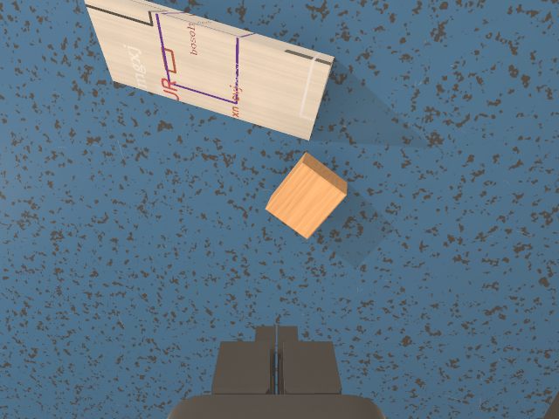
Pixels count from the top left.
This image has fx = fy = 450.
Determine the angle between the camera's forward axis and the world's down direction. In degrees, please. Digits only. 26
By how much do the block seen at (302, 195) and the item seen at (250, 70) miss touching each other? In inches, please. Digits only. 0.3
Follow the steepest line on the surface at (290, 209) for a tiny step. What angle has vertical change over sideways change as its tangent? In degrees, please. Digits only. 0
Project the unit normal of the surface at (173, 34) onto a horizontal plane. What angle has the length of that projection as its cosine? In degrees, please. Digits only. 51
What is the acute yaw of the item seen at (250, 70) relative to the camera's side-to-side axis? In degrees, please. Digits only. 15
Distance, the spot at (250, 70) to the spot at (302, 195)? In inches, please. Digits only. 3.7
